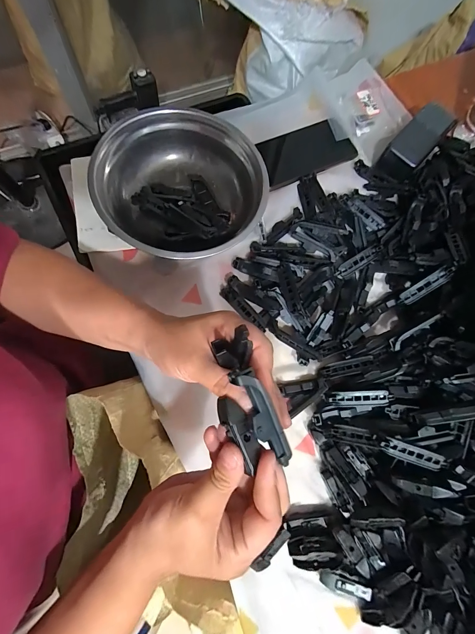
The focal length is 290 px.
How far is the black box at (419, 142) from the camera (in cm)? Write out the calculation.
Opposite edges: (444, 108), (386, 175)
True size parallel to the image plane ≈ 13.7 cm
Size in pixels = √((444 − 386)² + (175 − 108)²) = 89 px
Distance = focal length × true size ÷ size in pixels = 290 × 13.7 ÷ 89 = 44.6 cm
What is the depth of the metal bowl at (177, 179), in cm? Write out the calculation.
Opposite edges: (87, 181), (268, 181)
True size parallel to the image plane ≈ 23.5 cm
Size in pixels = 268 − 87 = 181 px
Distance = focal length × true size ÷ size in pixels = 290 × 23.5 ÷ 181 = 37.7 cm
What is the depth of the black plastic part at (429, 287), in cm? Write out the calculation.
Opposite edges: (398, 303), (455, 267)
True size parallel to the image plane ≈ 8.7 cm
Size in pixels = √((455 − 398)² + (303 − 267)²) = 67 px
Distance = focal length × true size ÷ size in pixels = 290 × 8.7 ÷ 67 = 37.7 cm
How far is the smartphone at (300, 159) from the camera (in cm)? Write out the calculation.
Opposite edges: (267, 173), (352, 144)
True size parallel to the image plane ≈ 13.8 cm
Size in pixels = √((352 − 267)² + (173 − 144)²) = 90 px
Distance = focal length × true size ÷ size in pixels = 290 × 13.8 ÷ 90 = 44.5 cm
